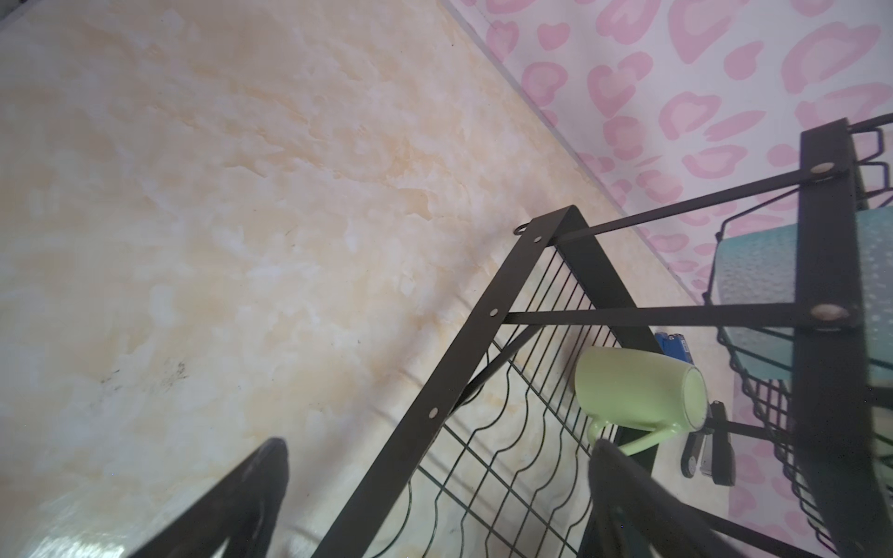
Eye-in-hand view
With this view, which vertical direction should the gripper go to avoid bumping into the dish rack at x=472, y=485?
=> up
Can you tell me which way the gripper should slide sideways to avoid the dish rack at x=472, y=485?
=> left
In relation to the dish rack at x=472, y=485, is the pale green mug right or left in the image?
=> right
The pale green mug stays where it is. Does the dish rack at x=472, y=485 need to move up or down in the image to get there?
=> up
